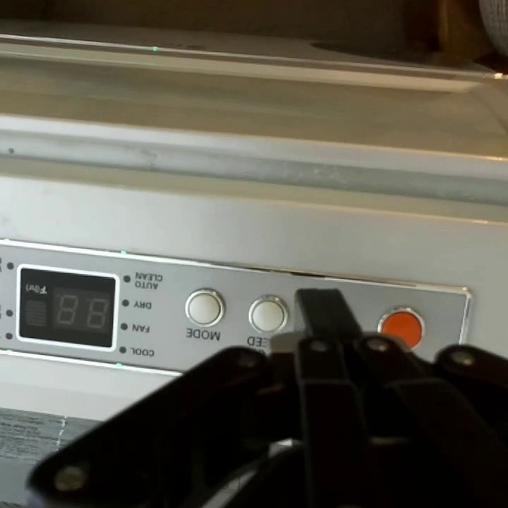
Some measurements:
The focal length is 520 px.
Input: Can you work out the 3D position of the dark display relative to the camera? Please use x right, y down, z forward and give the numbers in centimetres.
Output: (-6.7, 2.1, 21.4)
